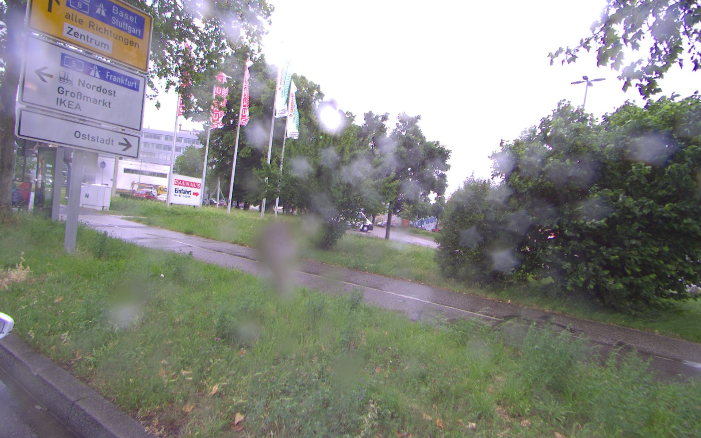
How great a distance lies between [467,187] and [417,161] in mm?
9251

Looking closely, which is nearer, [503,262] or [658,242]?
[658,242]

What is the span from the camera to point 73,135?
6.69 m

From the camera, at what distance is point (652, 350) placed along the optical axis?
19.3ft

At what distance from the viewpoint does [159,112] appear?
24.7 feet

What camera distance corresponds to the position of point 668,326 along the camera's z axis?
713cm

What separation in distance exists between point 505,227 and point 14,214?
1197 cm

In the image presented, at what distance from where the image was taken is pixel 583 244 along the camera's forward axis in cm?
785

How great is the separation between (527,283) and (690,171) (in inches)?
167

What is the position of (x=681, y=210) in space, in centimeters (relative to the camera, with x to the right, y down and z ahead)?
(620, -33, 677)

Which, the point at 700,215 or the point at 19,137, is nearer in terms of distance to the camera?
the point at 19,137

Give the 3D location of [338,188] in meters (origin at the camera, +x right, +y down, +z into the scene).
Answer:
(-0.47, -1.39, 12.83)

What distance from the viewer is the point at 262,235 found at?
1651 centimetres

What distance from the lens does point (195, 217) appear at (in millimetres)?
20957

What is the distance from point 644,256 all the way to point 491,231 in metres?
3.19

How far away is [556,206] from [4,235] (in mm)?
12912

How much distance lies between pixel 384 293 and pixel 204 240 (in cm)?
825

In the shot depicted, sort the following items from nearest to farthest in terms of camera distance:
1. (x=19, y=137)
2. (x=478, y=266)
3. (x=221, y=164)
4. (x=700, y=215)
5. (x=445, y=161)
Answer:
(x=19, y=137), (x=700, y=215), (x=478, y=266), (x=445, y=161), (x=221, y=164)

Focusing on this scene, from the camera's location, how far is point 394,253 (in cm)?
1405

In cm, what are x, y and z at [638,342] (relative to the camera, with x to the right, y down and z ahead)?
(489, 188, 615)

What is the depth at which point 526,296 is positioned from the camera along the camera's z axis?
877cm

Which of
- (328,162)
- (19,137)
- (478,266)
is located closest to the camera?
(19,137)

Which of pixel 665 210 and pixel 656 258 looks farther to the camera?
pixel 656 258
